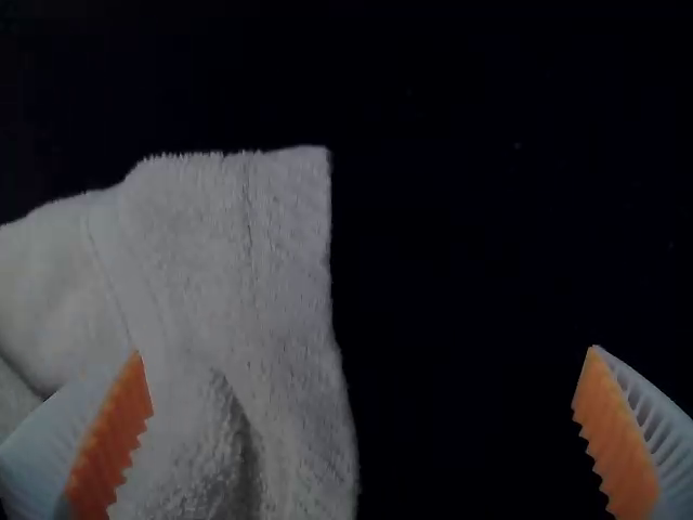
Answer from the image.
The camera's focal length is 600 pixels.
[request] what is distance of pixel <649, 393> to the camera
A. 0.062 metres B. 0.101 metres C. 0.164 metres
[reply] B.
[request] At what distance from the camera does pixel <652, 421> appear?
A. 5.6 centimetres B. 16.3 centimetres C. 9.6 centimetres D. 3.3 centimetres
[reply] C.
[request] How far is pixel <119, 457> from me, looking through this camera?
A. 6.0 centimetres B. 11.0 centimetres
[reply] B.
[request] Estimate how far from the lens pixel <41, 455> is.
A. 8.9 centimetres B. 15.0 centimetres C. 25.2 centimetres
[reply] A.
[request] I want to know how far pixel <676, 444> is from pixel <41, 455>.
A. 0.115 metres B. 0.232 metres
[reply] A.
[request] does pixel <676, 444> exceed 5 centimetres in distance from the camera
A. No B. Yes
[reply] B.
